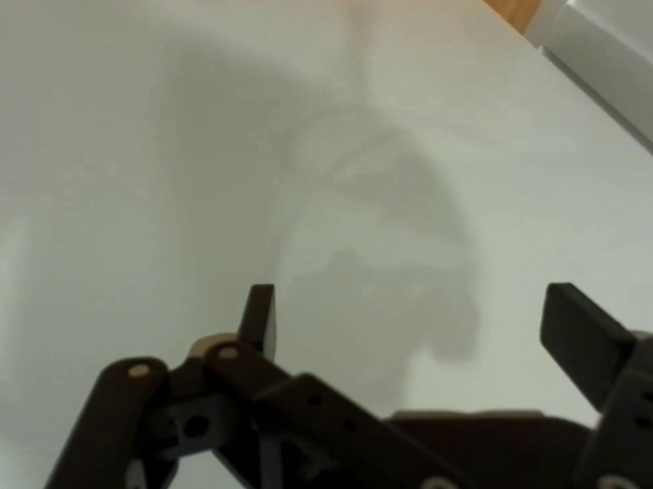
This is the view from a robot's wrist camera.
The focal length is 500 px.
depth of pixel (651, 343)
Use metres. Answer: 0.119 m.
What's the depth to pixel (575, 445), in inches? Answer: 3.5 in.
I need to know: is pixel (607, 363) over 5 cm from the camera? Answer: Yes.
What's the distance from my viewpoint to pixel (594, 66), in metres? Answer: 0.913 m.
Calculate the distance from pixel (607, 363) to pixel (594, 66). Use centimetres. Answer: 95.4 cm.
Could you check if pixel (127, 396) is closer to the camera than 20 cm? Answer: Yes.
